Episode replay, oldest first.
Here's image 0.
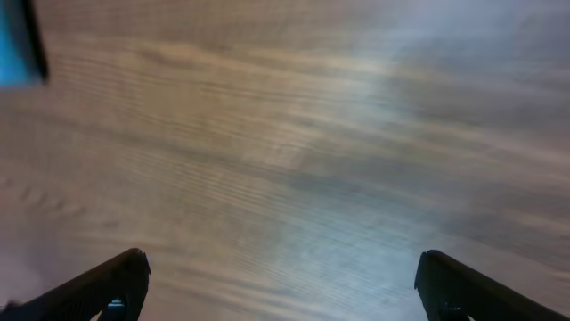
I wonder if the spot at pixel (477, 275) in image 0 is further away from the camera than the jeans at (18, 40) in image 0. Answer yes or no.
no
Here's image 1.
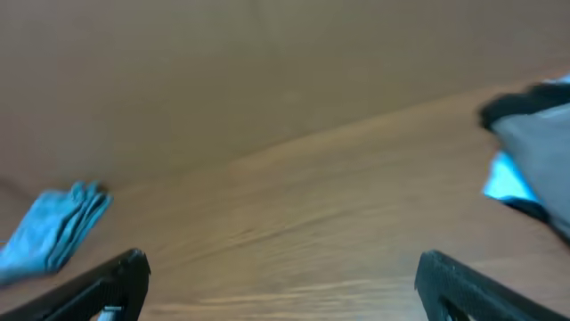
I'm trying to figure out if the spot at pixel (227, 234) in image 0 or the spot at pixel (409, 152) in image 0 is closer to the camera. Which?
spot at pixel (409, 152) in image 0
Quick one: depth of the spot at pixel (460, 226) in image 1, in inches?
14.2
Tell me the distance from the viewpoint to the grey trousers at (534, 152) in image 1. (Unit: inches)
13.9
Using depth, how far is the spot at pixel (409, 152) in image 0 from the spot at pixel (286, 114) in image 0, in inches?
2.9
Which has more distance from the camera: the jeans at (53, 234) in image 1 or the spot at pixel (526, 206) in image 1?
jeans at (53, 234) in image 1
